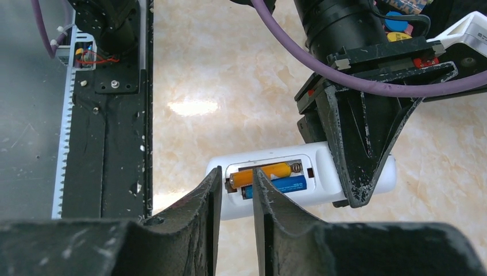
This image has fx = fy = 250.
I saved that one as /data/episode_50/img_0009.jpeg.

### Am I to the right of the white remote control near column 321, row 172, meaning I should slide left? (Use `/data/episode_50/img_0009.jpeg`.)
Nope

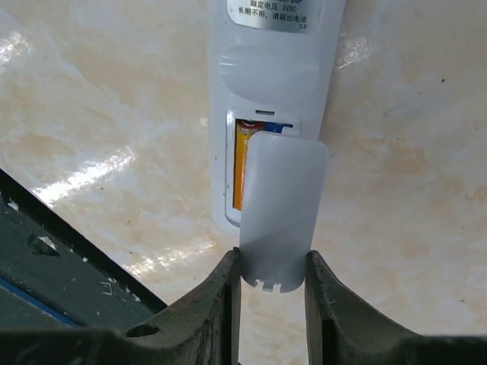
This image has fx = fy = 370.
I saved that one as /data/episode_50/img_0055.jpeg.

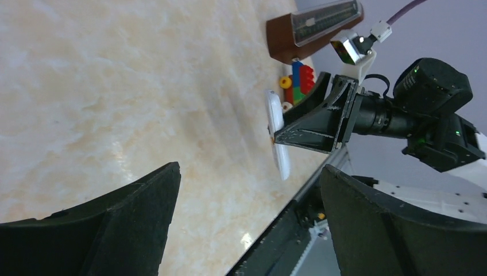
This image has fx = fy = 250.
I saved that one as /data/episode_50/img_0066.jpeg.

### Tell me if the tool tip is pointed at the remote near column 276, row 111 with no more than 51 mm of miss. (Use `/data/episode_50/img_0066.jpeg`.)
Nope

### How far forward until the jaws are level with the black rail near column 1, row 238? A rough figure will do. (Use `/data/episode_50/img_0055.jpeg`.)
Around 39 mm

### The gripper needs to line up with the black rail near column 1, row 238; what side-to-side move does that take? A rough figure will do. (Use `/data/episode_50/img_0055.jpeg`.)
Left 157 mm

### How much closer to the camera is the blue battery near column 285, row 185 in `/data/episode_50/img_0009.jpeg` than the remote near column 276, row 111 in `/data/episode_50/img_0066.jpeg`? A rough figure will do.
157 mm

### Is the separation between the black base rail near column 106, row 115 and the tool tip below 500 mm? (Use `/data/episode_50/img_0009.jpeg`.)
Yep

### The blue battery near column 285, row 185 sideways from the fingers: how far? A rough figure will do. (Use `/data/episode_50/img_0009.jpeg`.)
Right 32 mm

